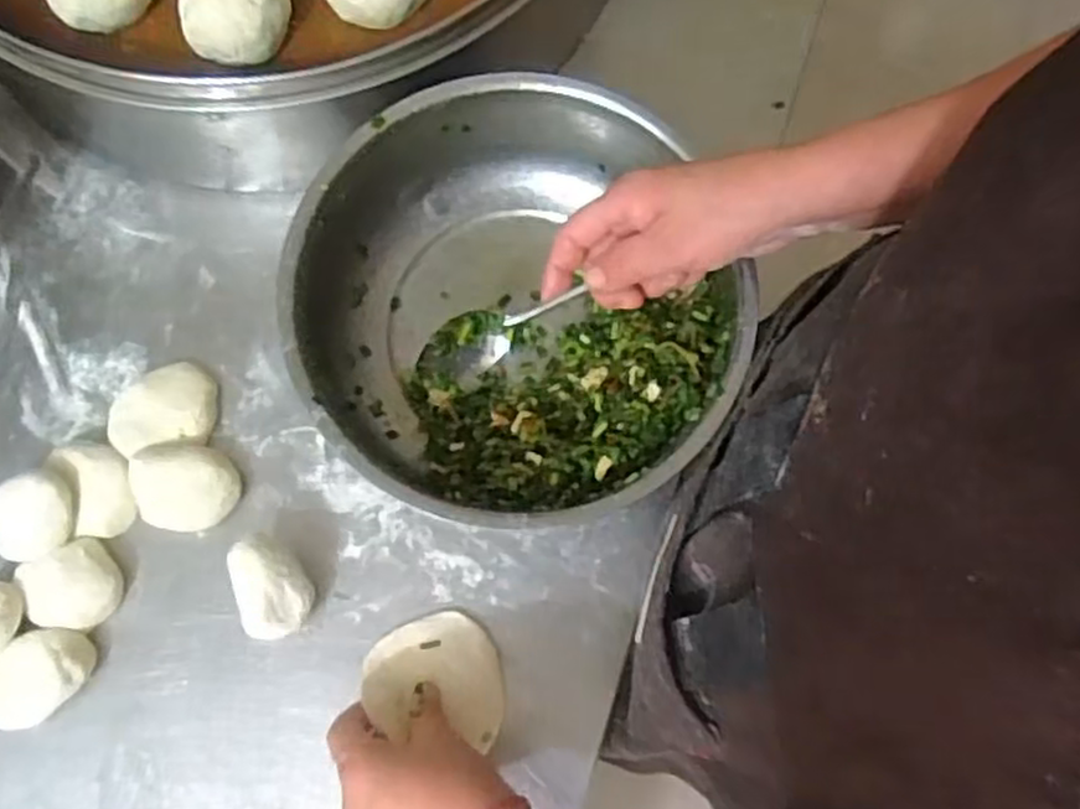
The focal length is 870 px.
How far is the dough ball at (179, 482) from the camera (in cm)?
51.5
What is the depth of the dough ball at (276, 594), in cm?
49.4
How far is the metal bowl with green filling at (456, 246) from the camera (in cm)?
50.9
